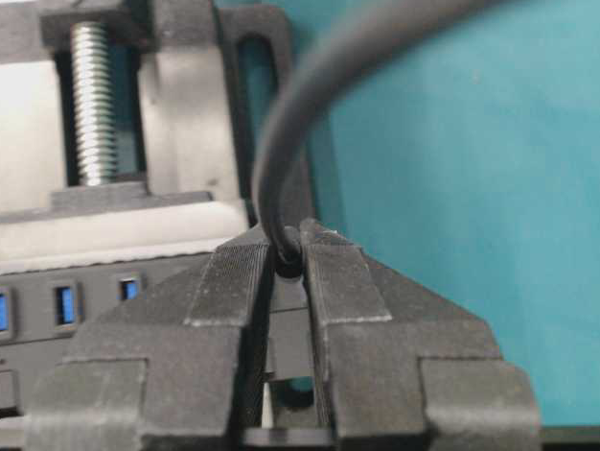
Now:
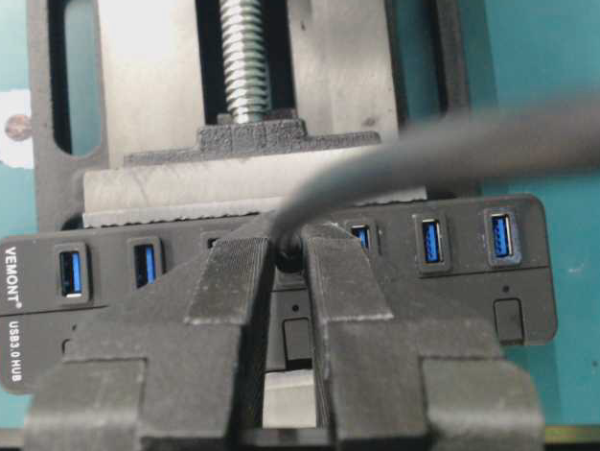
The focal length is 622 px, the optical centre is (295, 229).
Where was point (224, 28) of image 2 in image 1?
[77, 103]
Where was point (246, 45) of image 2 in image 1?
[98, 119]
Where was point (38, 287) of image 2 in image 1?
out of view
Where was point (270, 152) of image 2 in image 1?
[116, 209]
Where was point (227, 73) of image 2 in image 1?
[79, 142]
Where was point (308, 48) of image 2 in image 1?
[157, 121]
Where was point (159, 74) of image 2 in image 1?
[22, 144]
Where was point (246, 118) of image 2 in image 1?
[98, 181]
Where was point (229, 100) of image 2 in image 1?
[81, 165]
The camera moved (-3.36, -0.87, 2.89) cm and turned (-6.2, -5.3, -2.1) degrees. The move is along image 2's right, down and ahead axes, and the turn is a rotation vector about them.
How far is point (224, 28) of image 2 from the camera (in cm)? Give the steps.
Match in image 1: (77, 103)
Lens distortion: small
With the camera's turn undone = (77, 103) rotated by (6.2, 5.3, 2.1) degrees = (141, 29)
Shift in x = 141 - 224 = -83 px
Pixels from centre = 141 - 295 = -154 px
Depth = (focal length * move right - pixels from centre * move ahead) / shift = (622 * (-3.36) - (-154) * 2.89) / (-83) = (-2089.92 - (-445.06)) / (-83) = -1644.86 / (-83) = 19.8 cm
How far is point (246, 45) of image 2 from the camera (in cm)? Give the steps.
Match in image 1: (98, 119)
Lens distortion: small
With the camera's turn undone = (98, 119) rotated by (6.2, 5.3, 2.1) degrees = (161, 45)
Shift in x = 161 - 246 = -85 px
Pixels from centre = 161 - 295 = -134 px
Depth = (focal length * move right - pixels from centre * move ahead) / shift = (622 * (-3.36) - (-134) * 2.89) / (-85) = (-2089.92 - (-387.26)) / (-85) = -1702.66 / (-85) = 20.0 cm
